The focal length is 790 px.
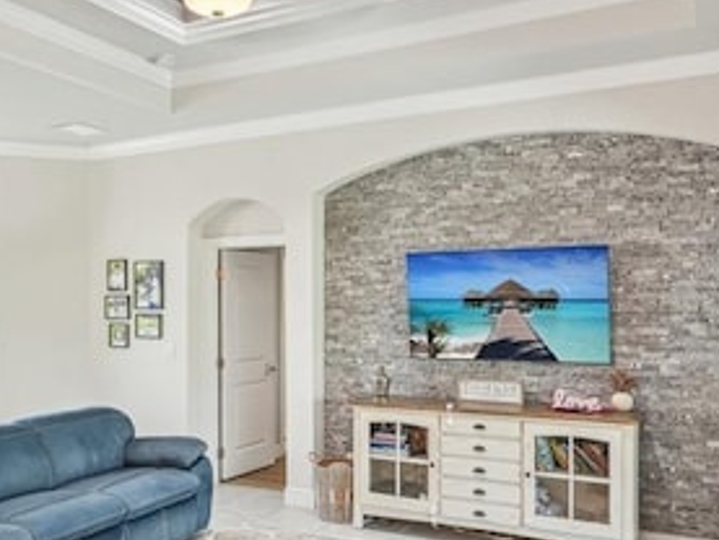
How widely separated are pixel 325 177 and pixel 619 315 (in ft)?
7.18

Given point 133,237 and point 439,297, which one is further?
point 133,237

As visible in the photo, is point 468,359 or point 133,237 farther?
point 133,237

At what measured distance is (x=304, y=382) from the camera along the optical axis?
5.80m

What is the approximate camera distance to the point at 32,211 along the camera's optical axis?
6620 millimetres

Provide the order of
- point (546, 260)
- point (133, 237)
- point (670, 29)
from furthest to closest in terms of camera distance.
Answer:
1. point (133, 237)
2. point (546, 260)
3. point (670, 29)

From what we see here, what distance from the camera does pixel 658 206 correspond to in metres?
4.91

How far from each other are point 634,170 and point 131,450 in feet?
11.7

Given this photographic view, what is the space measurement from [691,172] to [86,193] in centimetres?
483

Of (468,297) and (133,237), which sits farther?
(133,237)

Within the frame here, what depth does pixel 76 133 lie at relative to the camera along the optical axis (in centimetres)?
614

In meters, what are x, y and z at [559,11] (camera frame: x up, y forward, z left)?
(1.34, 4.36, -1.02)

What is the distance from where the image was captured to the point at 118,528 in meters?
4.10

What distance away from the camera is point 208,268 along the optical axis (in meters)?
6.62

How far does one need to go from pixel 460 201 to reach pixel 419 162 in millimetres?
427

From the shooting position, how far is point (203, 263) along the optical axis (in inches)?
259

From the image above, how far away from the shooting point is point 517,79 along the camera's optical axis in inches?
197

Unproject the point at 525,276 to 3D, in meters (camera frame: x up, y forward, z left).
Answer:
(-0.05, 5.19, -1.04)

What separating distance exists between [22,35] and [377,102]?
2.34m

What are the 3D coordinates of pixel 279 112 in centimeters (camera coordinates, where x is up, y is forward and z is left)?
(111, 570, 59)

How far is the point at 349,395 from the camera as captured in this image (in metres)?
5.80

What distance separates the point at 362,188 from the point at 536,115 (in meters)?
1.35

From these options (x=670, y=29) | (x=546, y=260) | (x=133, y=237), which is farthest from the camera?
(x=133, y=237)
